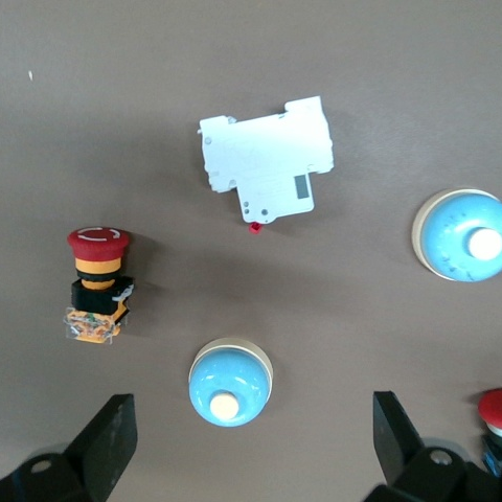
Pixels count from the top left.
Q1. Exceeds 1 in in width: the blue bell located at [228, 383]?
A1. Yes

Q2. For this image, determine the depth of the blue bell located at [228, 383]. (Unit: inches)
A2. About 11.0 in from the camera.

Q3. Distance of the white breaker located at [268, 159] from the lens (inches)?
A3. It's roughly 9.6 in from the lens.

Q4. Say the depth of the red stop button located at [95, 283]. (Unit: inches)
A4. Its depth is about 10.8 in.

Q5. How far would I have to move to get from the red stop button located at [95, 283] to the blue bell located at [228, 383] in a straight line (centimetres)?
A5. Just about 11.3 cm.

